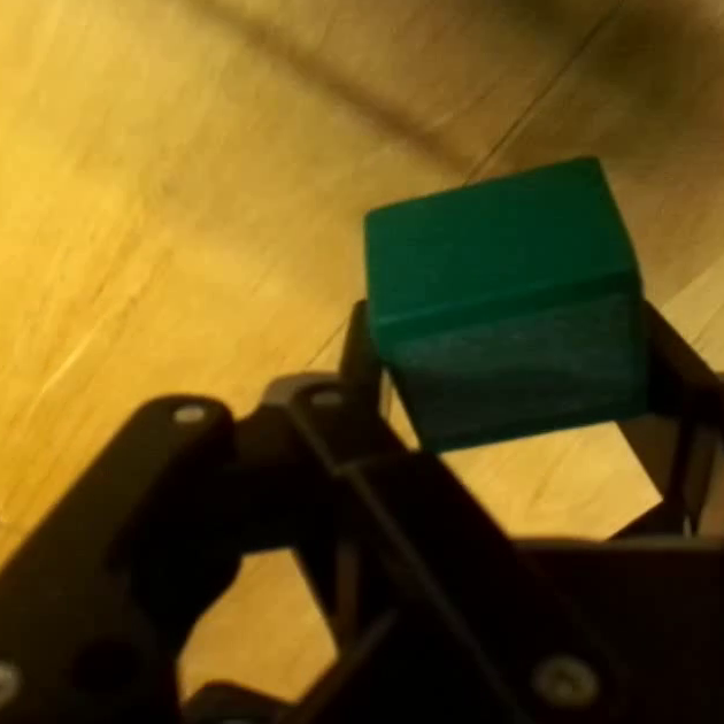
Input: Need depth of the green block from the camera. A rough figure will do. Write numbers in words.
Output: fourteen centimetres
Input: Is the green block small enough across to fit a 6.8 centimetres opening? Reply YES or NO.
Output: YES
